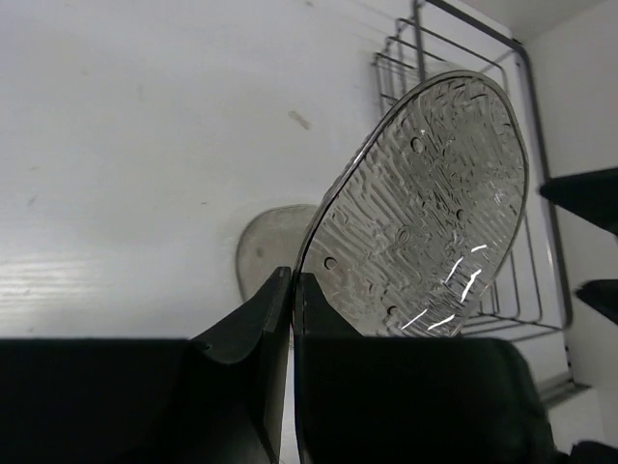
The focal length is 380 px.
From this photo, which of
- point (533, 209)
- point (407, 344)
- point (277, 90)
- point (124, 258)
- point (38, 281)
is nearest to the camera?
point (407, 344)

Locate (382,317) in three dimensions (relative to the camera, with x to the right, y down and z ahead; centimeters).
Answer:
(3.6, 4.0, 18.6)

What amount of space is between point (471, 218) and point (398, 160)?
0.07 meters

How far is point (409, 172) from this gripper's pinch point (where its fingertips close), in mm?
66

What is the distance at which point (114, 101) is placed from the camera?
33.2cm

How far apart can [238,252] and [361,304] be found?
0.721 ft

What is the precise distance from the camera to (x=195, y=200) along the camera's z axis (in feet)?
1.18

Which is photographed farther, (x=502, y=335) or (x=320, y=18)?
(x=502, y=335)

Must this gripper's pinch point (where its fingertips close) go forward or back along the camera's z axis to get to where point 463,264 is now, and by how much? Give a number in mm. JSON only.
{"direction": "forward", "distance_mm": 55}

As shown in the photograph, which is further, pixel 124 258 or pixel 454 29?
pixel 454 29

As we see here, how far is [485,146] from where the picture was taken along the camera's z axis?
176 mm

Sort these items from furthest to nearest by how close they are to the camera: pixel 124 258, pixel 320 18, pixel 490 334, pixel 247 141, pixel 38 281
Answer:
pixel 490 334
pixel 320 18
pixel 247 141
pixel 124 258
pixel 38 281

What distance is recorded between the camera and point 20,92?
29.4cm

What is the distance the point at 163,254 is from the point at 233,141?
0.447 ft

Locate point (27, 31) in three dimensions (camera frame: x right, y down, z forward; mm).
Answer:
(-228, -165, 304)

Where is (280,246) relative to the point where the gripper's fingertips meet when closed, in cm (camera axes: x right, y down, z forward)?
(-2.4, -0.5, 25.1)

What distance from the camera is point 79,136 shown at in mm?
312

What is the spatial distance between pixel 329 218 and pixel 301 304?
49mm

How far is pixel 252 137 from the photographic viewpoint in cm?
40.4

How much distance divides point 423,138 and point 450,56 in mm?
587

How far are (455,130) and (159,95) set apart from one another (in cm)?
29.4

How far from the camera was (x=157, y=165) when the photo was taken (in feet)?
1.13

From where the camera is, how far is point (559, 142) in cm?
77.7

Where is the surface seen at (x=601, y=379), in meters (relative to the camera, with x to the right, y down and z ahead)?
(0.555, 0.273, 0.713)

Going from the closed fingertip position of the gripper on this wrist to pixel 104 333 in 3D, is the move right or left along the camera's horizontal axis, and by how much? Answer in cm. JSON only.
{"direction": "left", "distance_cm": 15.6}

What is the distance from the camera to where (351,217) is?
6.00 inches

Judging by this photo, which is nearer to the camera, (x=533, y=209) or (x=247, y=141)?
(x=247, y=141)
